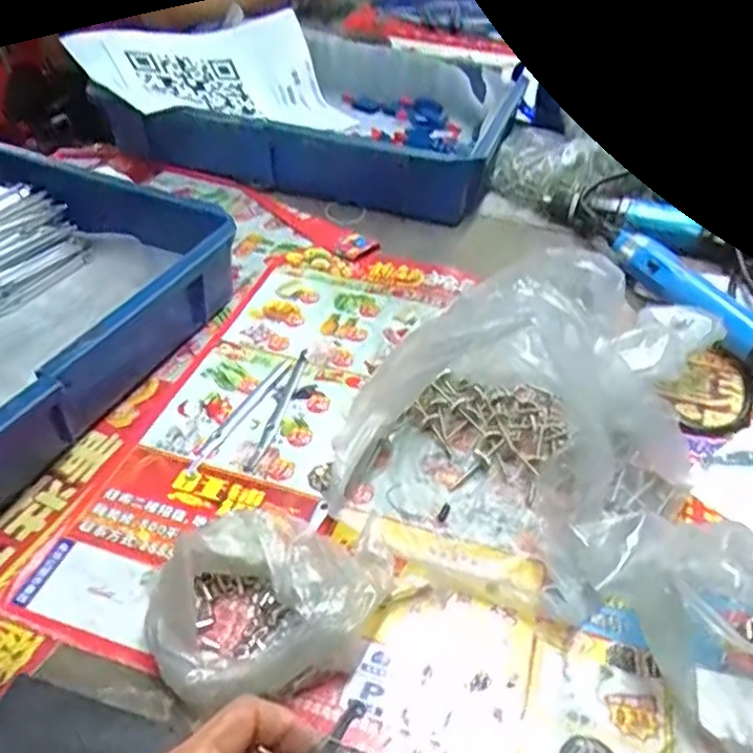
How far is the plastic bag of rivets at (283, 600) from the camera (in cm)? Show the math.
Opposite edges: (150, 594), (388, 594)
Physical span: about 12.9 cm
Span in the image = 388 - 150 = 238 px
Focal length: about 680 px
Depth = focal length * physical span / span in the image = 680 * 12.9 / 238 = 36.9 cm
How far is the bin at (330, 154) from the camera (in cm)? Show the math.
Opposite edges: (94, 85), (490, 173)
Physical span: about 46.7 cm
Span in the image = sqrt((490 - 94)^2 + (173 - 85)^2) = 406 px
Depth = focal length * physical span / span in the image = 680 * 46.7 / 406 = 78.2 cm
